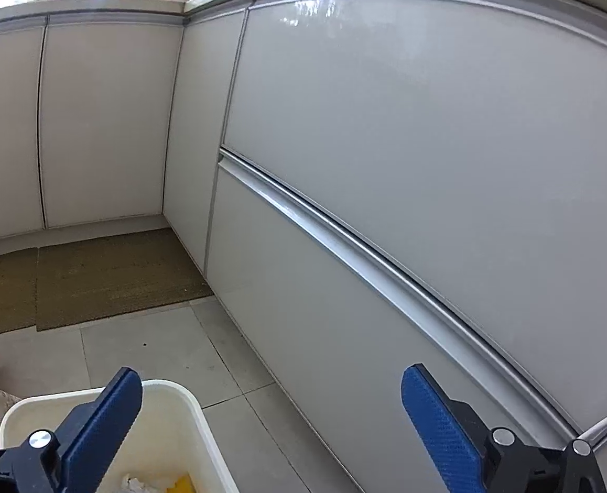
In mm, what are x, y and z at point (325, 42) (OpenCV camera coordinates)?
(35, -267, 362)

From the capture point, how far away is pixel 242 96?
0.532m

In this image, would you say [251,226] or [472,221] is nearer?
[472,221]

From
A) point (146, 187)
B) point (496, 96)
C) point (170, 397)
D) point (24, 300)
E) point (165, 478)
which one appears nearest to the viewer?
point (496, 96)

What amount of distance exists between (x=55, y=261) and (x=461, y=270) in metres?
1.009

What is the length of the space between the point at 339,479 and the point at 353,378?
26.0cm

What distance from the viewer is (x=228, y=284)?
655 mm

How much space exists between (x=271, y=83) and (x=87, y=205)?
71.5 centimetres

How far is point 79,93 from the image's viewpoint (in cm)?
64.5

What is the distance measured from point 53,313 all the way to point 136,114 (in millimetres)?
590

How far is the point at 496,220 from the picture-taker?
0.789 feet

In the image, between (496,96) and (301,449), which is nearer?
(496,96)

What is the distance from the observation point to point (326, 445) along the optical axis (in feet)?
1.463

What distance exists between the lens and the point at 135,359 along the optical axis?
0.588 metres

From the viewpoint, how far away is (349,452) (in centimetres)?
40.3

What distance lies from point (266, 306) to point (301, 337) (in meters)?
0.101

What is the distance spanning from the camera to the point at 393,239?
0.330 meters

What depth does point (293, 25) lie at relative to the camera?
400mm

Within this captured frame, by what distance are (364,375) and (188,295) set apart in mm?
583

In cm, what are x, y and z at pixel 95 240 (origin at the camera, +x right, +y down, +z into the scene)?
(-67.6, -3.7, 90.1)

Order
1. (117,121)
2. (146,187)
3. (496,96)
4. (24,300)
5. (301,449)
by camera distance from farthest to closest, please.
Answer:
(146,187)
(117,121)
(24,300)
(301,449)
(496,96)

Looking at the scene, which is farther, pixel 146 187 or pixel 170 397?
pixel 146 187

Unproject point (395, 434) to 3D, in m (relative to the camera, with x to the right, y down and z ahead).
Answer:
(0.118, 0.223, 0.334)
